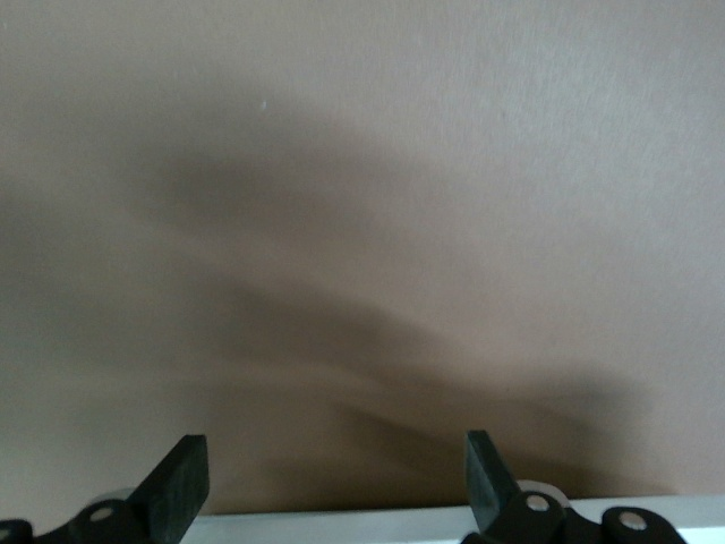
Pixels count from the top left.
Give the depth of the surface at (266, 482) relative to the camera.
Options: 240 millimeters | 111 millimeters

240 millimeters

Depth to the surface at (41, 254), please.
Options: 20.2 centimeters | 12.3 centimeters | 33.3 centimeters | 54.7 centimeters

20.2 centimeters

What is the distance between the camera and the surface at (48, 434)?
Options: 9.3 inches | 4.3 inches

9.3 inches

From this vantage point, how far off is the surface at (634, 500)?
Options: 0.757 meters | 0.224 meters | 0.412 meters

0.224 meters

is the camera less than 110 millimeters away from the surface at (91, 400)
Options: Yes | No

No

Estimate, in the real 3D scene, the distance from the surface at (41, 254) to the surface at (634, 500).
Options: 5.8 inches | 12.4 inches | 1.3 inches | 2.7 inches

12.4 inches

